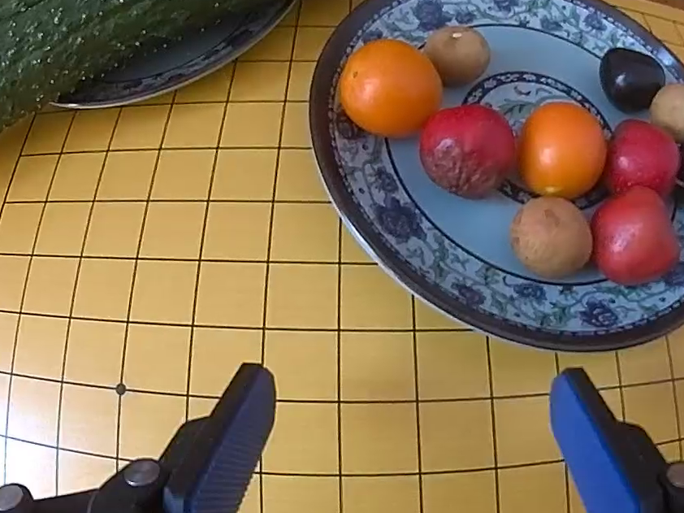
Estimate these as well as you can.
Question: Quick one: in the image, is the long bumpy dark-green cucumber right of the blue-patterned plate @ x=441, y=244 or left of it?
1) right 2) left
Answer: 2

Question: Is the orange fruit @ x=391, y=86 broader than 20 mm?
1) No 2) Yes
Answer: 2

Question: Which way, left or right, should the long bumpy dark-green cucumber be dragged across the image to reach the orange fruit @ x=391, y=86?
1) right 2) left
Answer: 1

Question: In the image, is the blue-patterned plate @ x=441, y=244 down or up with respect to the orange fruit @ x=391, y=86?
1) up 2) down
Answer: 2

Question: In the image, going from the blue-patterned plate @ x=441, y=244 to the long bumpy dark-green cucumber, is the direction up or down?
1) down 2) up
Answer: 2

